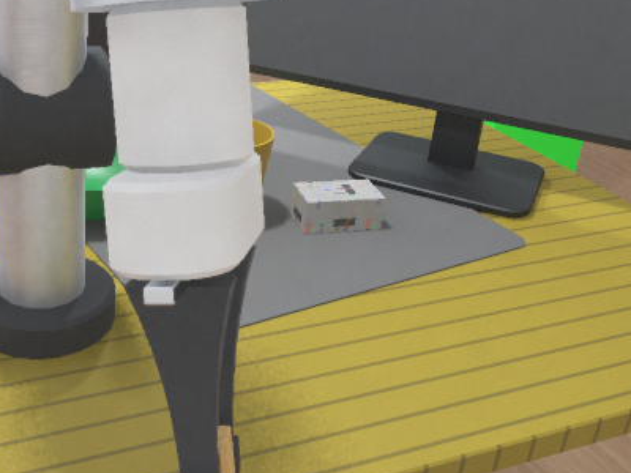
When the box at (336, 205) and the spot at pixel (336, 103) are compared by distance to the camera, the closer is the box at (336, 205).
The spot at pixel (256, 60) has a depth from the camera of 115.8 centimetres.
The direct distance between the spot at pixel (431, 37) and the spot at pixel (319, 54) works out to 14.4 centimetres.
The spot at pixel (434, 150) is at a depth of 113.8 centimetres.
